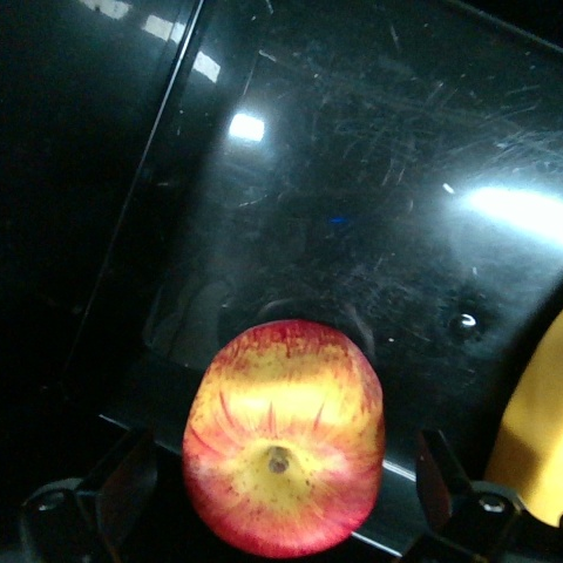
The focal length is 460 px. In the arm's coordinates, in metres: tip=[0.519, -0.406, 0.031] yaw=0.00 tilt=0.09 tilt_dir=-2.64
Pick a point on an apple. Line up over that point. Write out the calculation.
Apple: at (284, 438)
Spot straight below the gripper: (286, 458)
Error right in the picture ≈ 0.005 m
Error up in the picture ≈ 0.023 m
Picture right, in the arm's axes = (cos(yaw), sin(yaw)) = (cos(0.00), sin(0.00)) = (1.000, 0.000)
Picture up, in the arm's axes = (-sin(yaw), cos(yaw)) = (0.000, 1.000)
Move = error right * picture right + error up * picture up = 0.005 * (1.000, 0.000) + 0.023 * (0.000, 1.000) = (0.005, 0.023) m
New position = tip + move = (0.519, -0.406) + (0.005, 0.023) = (0.524, -0.383) m
Distance to move = sqrt(0.005^2 + 0.023^2) = 0.024 m
Lined up before the move (within 0.02 m)? 0.024 >= 0.02, so no
